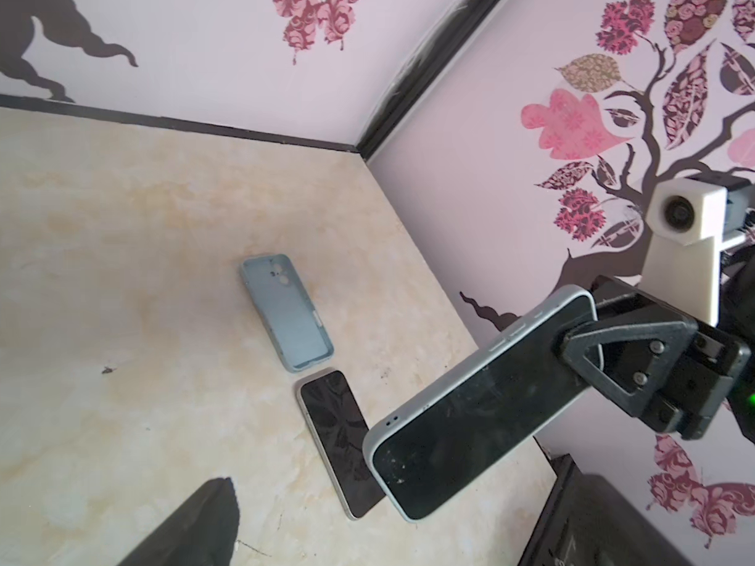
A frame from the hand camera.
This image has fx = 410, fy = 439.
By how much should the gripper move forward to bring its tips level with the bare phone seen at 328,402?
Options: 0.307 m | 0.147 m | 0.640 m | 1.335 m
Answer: 0.307 m
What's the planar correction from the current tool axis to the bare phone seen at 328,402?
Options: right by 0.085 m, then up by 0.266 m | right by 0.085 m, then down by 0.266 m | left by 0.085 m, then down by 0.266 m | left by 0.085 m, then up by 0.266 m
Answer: left by 0.085 m, then down by 0.266 m
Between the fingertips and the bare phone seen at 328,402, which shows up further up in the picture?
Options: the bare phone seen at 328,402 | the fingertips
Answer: the bare phone seen at 328,402
